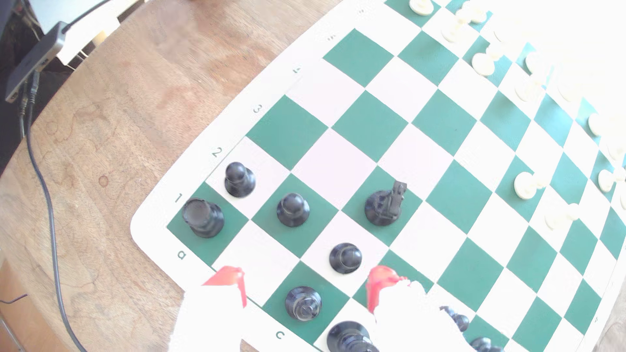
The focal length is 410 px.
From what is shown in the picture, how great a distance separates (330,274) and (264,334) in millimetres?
54

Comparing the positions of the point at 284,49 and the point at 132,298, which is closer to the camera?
the point at 132,298

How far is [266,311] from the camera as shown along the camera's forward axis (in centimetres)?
22.3

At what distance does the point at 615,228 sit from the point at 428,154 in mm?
196

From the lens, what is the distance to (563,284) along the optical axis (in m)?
0.24

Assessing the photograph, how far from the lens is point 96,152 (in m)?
0.23

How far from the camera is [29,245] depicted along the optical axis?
0.21 metres

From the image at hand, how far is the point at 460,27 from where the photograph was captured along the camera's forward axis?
0.849 ft

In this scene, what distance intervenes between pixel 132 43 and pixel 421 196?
0.23 metres

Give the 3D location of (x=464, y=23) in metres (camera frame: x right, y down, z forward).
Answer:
(0.099, -0.118, 0.257)

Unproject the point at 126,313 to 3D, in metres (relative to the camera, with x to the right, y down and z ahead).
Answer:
(-0.129, 0.083, 0.215)

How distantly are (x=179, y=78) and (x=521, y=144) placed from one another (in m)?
0.24

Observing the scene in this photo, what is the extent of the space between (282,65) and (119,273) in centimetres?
17.0

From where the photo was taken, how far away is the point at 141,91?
234 mm

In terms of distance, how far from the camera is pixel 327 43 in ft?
0.82

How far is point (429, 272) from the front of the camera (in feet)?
0.77

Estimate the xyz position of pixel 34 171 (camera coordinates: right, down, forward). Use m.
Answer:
(-0.219, -0.010, 0.218)

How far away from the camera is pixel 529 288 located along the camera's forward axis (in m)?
0.24

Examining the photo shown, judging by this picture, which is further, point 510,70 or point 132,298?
point 510,70

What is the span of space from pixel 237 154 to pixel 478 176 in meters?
0.15

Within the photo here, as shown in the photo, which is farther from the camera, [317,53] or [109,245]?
[317,53]
